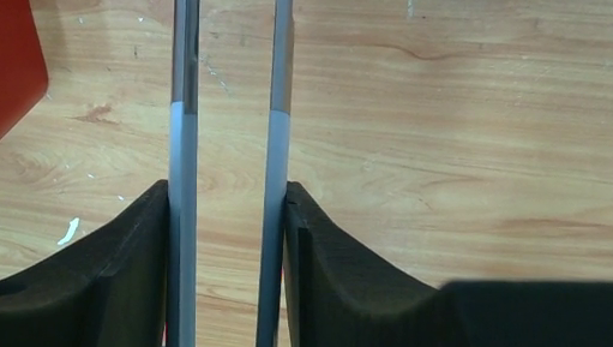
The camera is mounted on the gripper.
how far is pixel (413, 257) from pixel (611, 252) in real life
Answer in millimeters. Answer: ~93 millimeters
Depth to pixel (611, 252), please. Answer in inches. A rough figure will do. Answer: Pixel (611, 252) sits about 11 inches away.
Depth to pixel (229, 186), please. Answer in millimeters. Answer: Roughly 274 millimeters.
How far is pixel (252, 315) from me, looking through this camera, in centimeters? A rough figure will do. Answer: Depth: 34 centimeters.
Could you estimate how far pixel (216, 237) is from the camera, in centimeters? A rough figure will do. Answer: About 30 centimeters from the camera.
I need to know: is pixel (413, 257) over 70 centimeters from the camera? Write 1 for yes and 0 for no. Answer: 0
